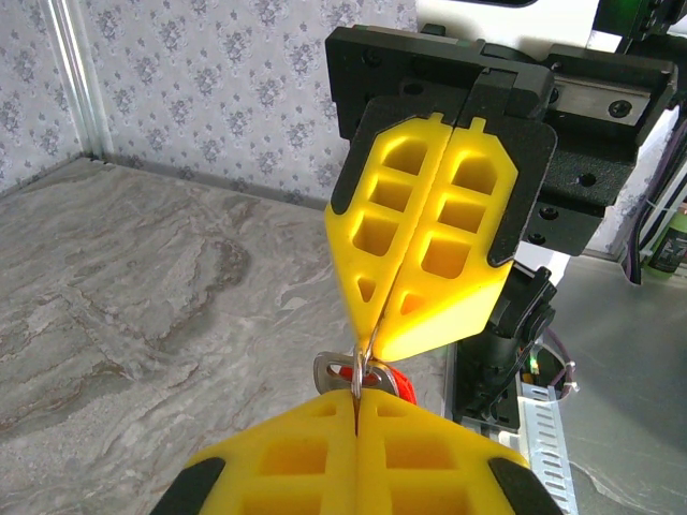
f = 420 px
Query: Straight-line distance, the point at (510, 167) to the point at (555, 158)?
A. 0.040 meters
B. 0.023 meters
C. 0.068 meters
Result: A
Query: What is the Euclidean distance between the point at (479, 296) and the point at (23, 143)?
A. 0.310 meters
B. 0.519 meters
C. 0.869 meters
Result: C
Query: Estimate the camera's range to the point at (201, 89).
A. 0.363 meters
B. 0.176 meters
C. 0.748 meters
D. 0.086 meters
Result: C
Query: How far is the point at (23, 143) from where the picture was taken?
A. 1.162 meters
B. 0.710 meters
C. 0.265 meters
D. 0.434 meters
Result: B
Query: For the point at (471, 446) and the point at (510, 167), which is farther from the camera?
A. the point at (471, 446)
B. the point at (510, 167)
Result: B
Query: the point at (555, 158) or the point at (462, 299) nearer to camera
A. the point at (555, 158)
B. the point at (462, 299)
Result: B
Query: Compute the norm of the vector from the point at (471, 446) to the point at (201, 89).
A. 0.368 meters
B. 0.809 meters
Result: B
